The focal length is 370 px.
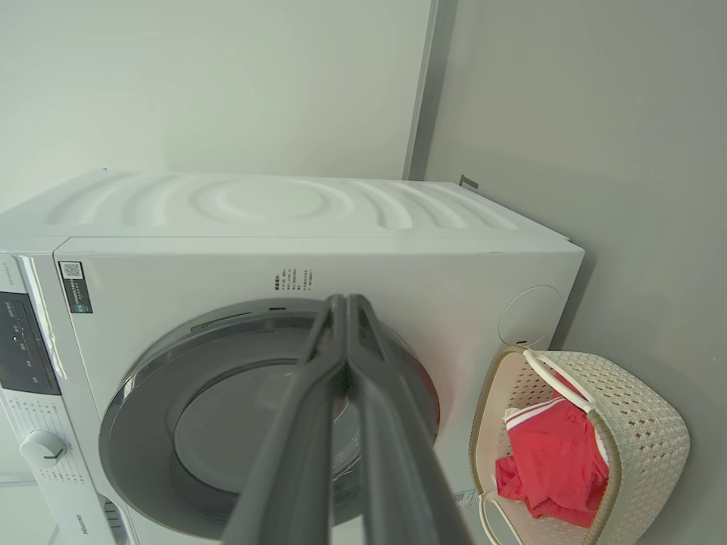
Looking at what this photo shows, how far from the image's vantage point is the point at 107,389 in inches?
16.81

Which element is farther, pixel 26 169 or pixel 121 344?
pixel 26 169

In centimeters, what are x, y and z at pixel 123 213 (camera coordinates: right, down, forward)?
(-31.7, -7.9, 47.4)

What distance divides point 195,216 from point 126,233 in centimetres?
8.9

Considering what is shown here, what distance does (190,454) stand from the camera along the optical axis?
505 millimetres

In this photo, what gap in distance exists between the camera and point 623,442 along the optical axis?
14.58 inches

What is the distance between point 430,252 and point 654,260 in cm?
27.9

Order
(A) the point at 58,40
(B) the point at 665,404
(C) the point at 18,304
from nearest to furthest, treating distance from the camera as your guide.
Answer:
(C) the point at 18,304
(B) the point at 665,404
(A) the point at 58,40

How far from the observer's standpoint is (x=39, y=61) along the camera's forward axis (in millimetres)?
740

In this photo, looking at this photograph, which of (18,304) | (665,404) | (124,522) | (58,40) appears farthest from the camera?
(58,40)

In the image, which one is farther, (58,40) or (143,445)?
(58,40)

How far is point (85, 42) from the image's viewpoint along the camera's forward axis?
74.9cm

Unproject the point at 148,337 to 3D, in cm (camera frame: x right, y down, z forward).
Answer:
(-25.7, 7.7, 42.3)

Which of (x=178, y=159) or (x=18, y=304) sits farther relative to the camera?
(x=178, y=159)

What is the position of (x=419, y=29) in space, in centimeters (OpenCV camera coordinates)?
(12.6, -55.1, 89.0)

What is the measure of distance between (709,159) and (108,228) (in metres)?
0.684

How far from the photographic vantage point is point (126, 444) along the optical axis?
0.433 metres

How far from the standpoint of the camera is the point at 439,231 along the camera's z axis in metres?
0.552

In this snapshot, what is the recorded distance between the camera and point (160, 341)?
0.421 meters

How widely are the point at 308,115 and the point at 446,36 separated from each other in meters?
0.365

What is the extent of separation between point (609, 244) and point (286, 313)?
460 mm

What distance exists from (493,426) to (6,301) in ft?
2.141

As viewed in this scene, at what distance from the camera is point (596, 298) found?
55.7cm
